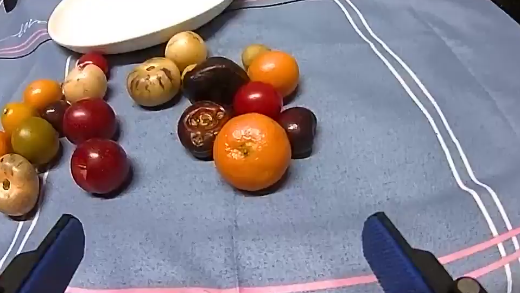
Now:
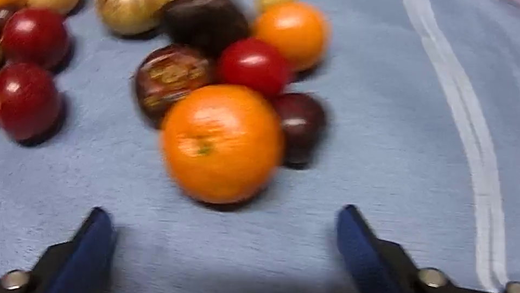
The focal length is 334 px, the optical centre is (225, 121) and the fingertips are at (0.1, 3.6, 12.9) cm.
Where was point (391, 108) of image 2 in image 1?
[357, 100]
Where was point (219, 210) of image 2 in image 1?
[263, 194]
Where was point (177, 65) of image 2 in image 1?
[206, 113]
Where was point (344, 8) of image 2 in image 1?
[305, 43]
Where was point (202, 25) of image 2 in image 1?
[213, 84]
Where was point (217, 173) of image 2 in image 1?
[258, 164]
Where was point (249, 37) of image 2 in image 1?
[248, 81]
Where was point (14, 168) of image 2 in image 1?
[109, 211]
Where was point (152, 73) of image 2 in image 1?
[191, 122]
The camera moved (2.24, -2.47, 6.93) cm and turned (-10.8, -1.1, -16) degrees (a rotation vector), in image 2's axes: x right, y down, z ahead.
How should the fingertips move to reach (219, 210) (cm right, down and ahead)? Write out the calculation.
Match in image 1: (263, 194)
Lens distortion: small
Without the rotation = (263, 194) rotated by (10.8, 1.1, 16) degrees = (256, 139)
Disparity in y = 139 - 210 = -71 px
Pixels from centre = 139 - 121 = 18 px
Depth = (focal length * move down - pixels from centre * move ahead) / disparity = (334 * (-2.47) - 18 * 6.93) / (-71) = (-824.98 - 124.74) / (-71) = -949.72 / (-71) = 13.4 cm
Right of the camera = (x - centre x) * depth / focal length = (219 - 225) * 13.4 / 334 = -0.2 cm
Down from the camera = (y - centre y) * depth / focal length = (210 - 121) * 13.4 / 334 = 3.6 cm
Offset = (right, down, depth) - fingertips = (-0.2, 3.6, 13.4) - (0.1, 3.6, 12.9) = (-0.3, 0.0, 0.5) cm
Would closing now pinch that exact spot? yes
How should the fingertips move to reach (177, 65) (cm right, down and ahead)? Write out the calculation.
Match in image 1: (206, 113)
Lens distortion: small
Without the rotation = (206, 113) rotated by (10.8, 1.1, 16) degrees = (224, 46)
Disparity in x = 224 - 177 = 47 px
Pixels from centre = 224 - 225 = -1 px
Depth = (focal length * move right - pixels from centre * move ahead) / disparity = (334 * 2.24 - (-1) * 6.93) / 47 = (748.16 - (-6.93)) / 47 = 755.09 / 47 = 16.1 cm
Right of the camera = (x - centre x) * depth / focal length = (177 - 225) * 16.1 / 334 = -2.3 cm
Down from the camera = (y - centre y) * depth / focal length = (65 - 121) * 16.1 / 334 = -2.7 cm
Offset = (right, down, depth) - fingertips = (-2.3, -2.7, 16.1) - (0.1, 3.6, 12.9) = (-2.4, -6.3, 3.2) cm
Would closing now pinch that exact spot? no
